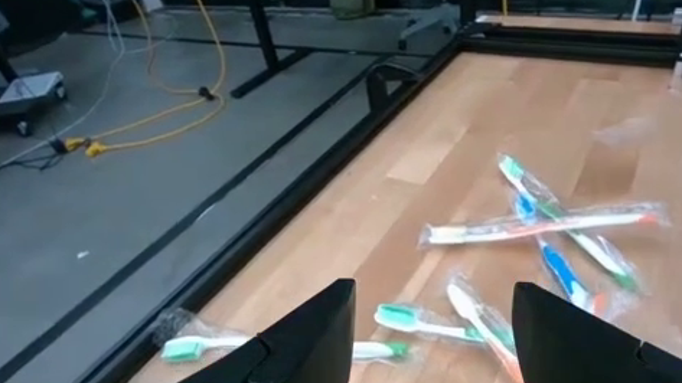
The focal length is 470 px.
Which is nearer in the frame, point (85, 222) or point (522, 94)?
point (522, 94)

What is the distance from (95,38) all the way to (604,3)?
4358 millimetres

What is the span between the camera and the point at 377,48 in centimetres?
325.6

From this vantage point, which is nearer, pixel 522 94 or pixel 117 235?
pixel 522 94

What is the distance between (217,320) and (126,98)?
3318 millimetres

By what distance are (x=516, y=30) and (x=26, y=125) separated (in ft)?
10.919

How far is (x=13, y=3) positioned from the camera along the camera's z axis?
13.140 ft

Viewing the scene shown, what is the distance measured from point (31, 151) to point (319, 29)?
2.126m

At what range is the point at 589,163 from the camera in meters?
0.461

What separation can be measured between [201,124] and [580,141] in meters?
2.544

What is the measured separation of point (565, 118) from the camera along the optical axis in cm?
53.8

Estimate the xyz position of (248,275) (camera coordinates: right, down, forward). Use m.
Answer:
(-0.082, 0.076, 0.426)

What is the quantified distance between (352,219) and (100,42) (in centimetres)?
480.6

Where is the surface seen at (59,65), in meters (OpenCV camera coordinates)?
(-2.298, -1.031, 4.143)

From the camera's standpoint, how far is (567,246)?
1.230 feet

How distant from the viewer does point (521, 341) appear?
9.4cm

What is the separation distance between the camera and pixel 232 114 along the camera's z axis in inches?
110.92

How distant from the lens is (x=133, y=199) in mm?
2272

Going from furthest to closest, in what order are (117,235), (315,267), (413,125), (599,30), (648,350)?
1. (117,235)
2. (599,30)
3. (413,125)
4. (315,267)
5. (648,350)

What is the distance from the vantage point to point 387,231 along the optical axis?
1.433 ft

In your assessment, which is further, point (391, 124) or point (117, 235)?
point (117, 235)

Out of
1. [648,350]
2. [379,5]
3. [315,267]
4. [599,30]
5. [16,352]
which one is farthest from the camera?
[379,5]

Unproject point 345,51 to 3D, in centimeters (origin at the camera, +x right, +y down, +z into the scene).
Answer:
(4.1, -97.9, 333.6)
